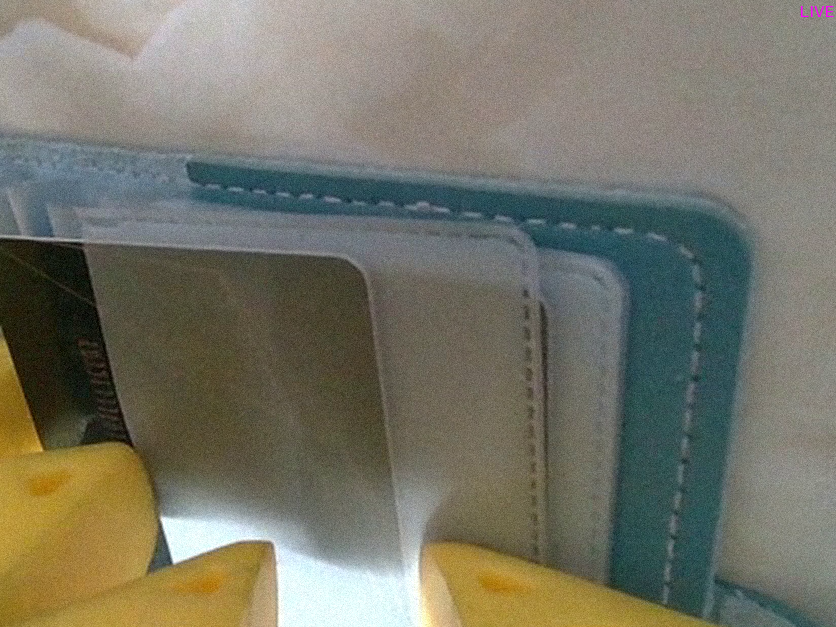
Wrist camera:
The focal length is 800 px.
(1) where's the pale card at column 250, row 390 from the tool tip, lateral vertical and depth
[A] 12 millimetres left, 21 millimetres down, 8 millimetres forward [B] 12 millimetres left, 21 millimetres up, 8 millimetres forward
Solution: B
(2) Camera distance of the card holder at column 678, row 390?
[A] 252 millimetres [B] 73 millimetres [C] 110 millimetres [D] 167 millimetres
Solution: B
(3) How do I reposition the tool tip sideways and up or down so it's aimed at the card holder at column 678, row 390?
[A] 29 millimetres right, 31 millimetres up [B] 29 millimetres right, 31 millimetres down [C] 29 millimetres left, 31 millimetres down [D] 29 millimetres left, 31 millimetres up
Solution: A
